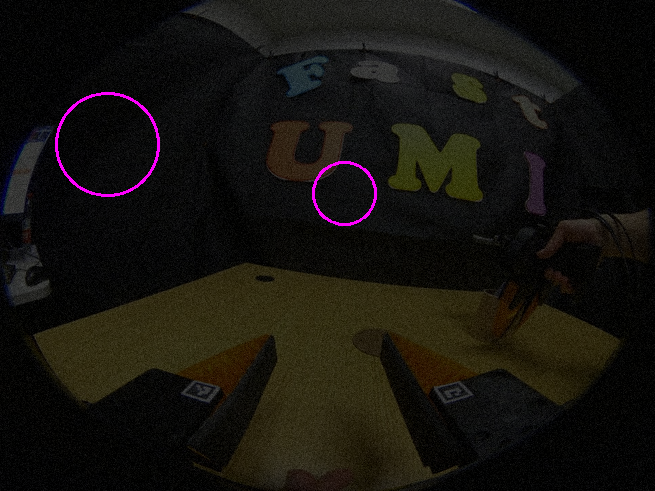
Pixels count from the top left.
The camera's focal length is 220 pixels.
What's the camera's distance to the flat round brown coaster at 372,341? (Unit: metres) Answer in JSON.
{"value_m": 0.298}
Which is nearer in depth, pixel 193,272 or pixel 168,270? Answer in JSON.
{"value": "pixel 168,270"}
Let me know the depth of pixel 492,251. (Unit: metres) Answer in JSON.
{"value_m": 0.643}
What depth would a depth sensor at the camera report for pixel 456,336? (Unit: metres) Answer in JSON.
{"value_m": 0.308}
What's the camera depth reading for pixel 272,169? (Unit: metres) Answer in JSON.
{"value_m": 0.713}
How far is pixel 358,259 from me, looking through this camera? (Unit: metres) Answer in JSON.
{"value_m": 0.693}
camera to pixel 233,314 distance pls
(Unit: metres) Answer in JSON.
{"value_m": 0.340}
